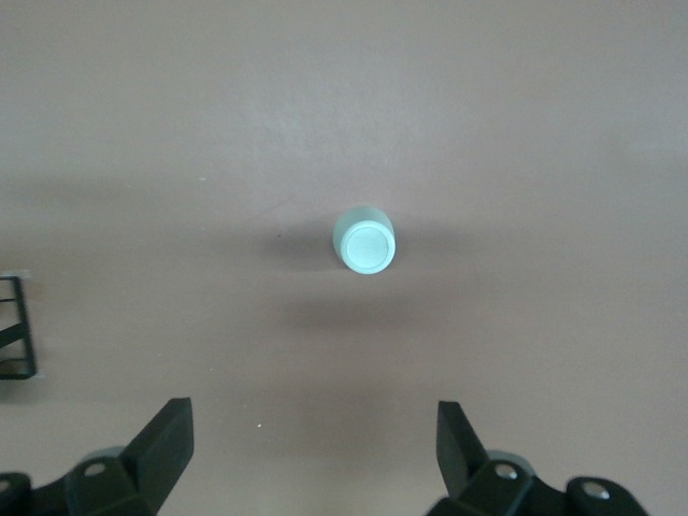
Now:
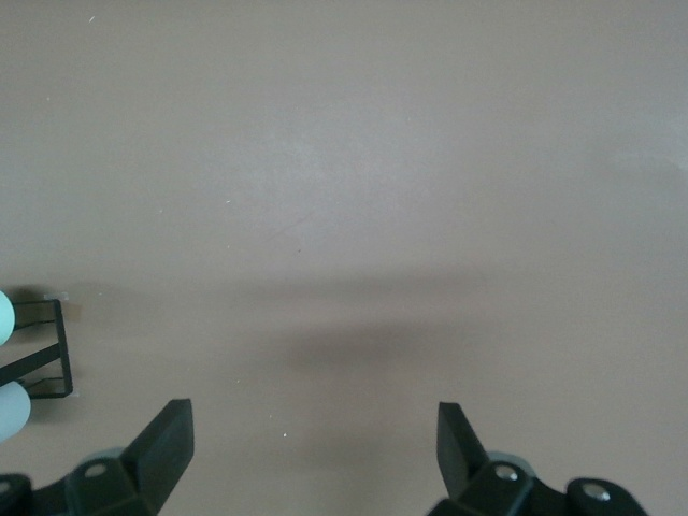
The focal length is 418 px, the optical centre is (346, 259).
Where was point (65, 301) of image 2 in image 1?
[26, 279]
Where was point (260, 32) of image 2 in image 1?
out of view
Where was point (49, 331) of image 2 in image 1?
[9, 310]
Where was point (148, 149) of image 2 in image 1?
[115, 117]
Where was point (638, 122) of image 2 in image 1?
[658, 109]
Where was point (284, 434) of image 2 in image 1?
[259, 425]
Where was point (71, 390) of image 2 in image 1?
[35, 372]
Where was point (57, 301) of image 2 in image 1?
[17, 279]
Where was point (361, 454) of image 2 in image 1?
[338, 446]
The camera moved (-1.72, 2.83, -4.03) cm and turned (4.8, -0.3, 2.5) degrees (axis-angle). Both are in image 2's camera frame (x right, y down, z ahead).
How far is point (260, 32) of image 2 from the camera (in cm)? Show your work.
In image 1: out of view, so can't triangulate
Depth ~ 51.3 cm
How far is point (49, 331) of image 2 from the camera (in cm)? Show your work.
In image 1: (9, 310)
Lens distortion: small
With the camera's turn undone = (9, 310) rotated by (-4.8, 0.3, -2.5) degrees = (11, 361)
Disparity in x = 11 - 49 = -38 px
Pixels from centre = 11 - 346 = -335 px
Depth = (focal length * move right - pixels from centre * move ahead) / disparity = (418 * (-1.72) - (-335) * (-4.03)) / (-38) = (-718.96 - 1350.05) / (-38) = -2069.01 / (-38) = 54.4 cm
